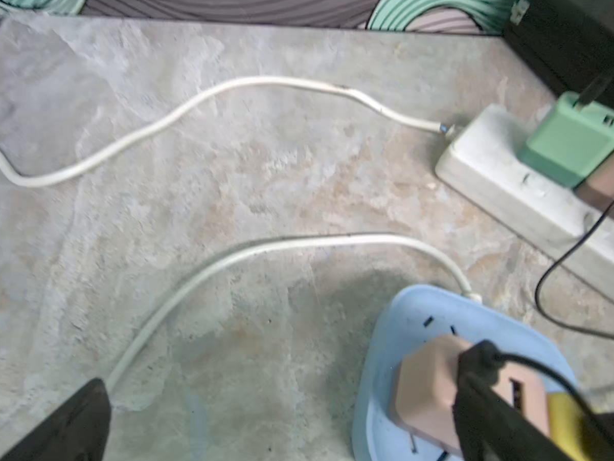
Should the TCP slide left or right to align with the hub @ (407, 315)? Right.
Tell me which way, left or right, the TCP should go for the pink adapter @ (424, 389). Right.
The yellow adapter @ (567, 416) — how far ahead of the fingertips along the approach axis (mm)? About 9 mm.
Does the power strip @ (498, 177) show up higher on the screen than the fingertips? Yep.
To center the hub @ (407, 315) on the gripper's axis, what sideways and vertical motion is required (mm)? 67 mm right / 50 mm down.
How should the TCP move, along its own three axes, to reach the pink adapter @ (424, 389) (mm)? 50 mm right / 25 mm down / 17 mm forward.
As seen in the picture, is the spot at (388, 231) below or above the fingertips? Above.
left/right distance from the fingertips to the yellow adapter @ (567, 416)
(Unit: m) 0.097 m right.
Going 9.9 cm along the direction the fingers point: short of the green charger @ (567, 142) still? Yep.
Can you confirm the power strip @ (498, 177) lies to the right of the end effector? Yep.
